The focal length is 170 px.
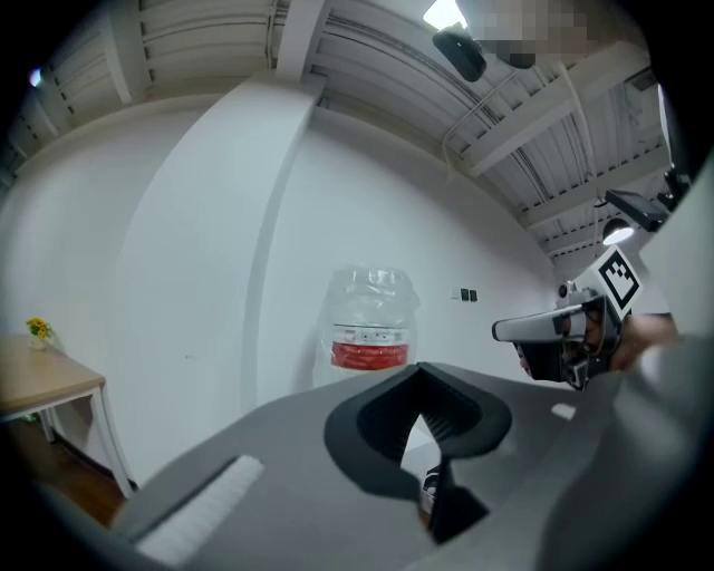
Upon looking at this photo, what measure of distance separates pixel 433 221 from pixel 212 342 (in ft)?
4.50

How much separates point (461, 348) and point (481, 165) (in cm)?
173.9

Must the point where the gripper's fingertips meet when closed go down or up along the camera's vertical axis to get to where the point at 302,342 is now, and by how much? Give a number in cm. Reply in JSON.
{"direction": "down", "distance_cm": 19.6}

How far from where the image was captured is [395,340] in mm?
388

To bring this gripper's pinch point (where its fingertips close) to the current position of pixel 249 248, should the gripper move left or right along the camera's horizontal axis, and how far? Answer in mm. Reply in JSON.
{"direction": "left", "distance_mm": 336}

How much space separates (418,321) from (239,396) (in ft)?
2.92

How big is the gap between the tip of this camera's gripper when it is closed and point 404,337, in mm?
320

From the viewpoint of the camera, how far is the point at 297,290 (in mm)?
703

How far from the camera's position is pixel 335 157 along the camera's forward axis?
0.92 metres

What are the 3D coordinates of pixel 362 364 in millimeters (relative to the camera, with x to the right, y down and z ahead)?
(5, 182, 360)

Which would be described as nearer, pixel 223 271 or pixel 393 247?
pixel 223 271

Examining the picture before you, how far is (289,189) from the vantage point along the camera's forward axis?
2.528 feet

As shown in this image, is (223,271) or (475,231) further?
(475,231)

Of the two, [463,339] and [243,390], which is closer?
[243,390]

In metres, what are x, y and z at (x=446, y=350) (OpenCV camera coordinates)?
(0.562, 0.433, 0.979)

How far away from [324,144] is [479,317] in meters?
1.70

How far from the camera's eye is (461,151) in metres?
1.41

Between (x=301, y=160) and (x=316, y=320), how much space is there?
90.7 cm

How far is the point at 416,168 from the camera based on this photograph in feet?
3.93

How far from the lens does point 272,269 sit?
67.7 cm

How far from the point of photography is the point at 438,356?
3.110ft

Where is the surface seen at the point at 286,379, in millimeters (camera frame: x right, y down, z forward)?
(-305, 398, 610)

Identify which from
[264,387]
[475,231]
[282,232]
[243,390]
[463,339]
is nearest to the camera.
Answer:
[243,390]

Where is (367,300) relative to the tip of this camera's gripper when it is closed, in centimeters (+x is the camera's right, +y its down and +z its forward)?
(1.0, -1.4, 28.8)

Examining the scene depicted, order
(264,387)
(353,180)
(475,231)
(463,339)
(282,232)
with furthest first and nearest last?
(475,231), (463,339), (353,180), (282,232), (264,387)

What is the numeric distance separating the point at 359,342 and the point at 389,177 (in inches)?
44.70

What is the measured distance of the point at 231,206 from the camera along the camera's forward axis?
0.44 m
